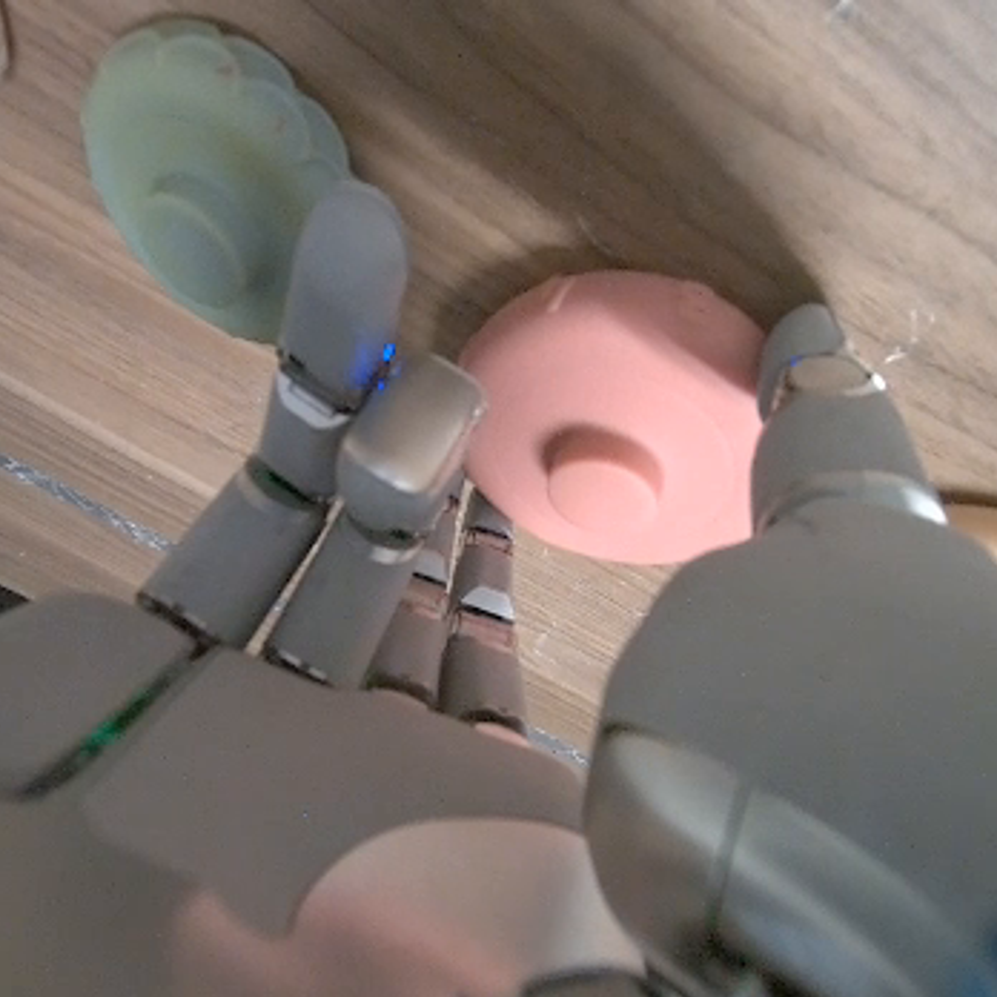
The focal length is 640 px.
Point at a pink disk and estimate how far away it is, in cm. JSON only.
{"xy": [608, 362], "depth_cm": 12.2}
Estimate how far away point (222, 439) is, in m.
0.238
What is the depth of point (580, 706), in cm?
31.7
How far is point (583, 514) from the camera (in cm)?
13.7
